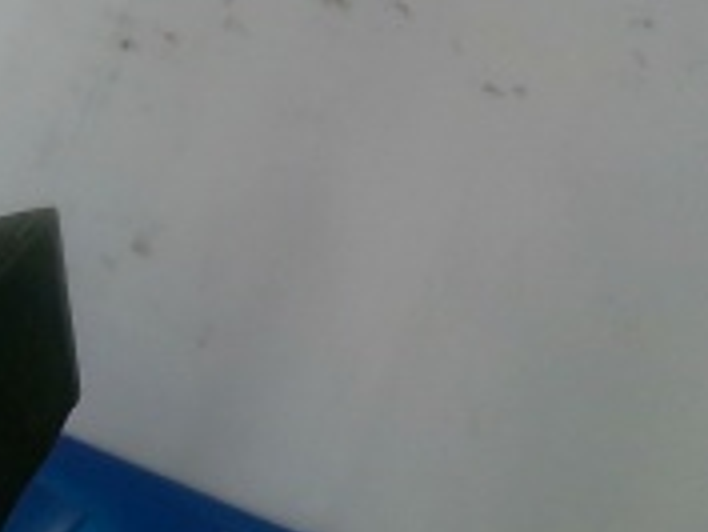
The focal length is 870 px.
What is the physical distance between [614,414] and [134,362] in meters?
0.183

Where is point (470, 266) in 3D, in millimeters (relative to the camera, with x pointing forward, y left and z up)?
(327, -44, 0)

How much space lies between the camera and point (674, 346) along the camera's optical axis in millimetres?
328

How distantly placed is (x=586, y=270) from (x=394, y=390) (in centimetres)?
8.5

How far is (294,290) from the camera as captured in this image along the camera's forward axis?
33.1 cm

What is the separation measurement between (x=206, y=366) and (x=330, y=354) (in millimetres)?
48

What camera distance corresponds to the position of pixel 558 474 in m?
0.336

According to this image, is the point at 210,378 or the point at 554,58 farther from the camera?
the point at 210,378

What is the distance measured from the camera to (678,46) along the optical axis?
0.312 m

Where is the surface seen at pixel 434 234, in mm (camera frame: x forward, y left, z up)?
(326, -30, 12)

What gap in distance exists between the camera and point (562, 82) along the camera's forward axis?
1.037 feet

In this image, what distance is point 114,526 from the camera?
29.7 centimetres

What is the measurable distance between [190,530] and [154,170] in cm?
13.0

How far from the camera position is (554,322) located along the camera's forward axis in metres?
0.328

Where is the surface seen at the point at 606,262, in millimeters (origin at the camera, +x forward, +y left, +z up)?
(325, -94, 2)

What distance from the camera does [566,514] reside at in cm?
33.8

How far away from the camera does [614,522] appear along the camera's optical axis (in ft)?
1.109

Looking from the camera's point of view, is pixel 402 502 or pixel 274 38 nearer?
pixel 274 38

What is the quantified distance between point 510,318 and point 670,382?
65 millimetres

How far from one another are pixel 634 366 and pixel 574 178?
0.075m
